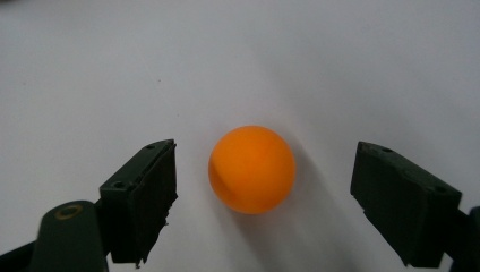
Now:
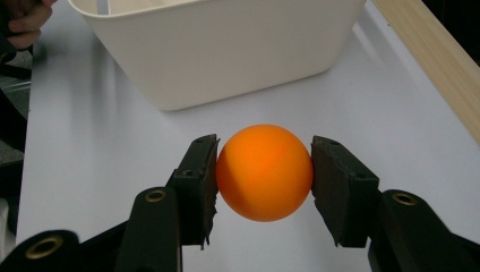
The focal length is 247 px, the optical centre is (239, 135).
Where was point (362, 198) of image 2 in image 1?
on the gripper
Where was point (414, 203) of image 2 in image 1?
on the gripper
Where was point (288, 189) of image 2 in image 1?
moved
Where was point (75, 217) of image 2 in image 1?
out of view
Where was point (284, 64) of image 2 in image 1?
out of view
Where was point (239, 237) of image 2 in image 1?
[113, 123]
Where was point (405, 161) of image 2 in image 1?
out of view
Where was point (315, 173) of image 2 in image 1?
on the gripper
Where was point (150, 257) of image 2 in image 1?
on the gripper
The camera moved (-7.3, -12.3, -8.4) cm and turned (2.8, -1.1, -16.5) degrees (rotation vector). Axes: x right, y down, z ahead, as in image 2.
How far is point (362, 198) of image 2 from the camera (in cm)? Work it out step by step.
Same point in image 1: it moves with the camera, so can't triangulate
Depth ~ 7.0 cm
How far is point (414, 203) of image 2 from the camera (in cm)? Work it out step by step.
Same point in image 1: it moves with the camera, so can't triangulate
Depth ~ 6.5 cm
